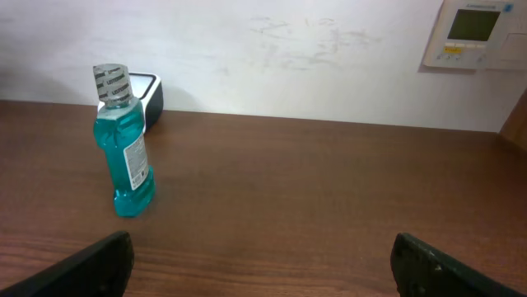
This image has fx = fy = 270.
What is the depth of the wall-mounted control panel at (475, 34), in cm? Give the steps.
Actual span: about 14.8 cm
Opposite edges: (434, 32), (508, 36)
Span in the image = sqrt((508 - 434)^2 + (36 - 32)^2) = 74 px
Distance from the camera = focal length * actual span / span in the image = 270 * 14.8 / 74 = 54.0 cm
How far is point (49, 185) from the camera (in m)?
0.373
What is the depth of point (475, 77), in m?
0.583
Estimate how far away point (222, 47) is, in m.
0.564
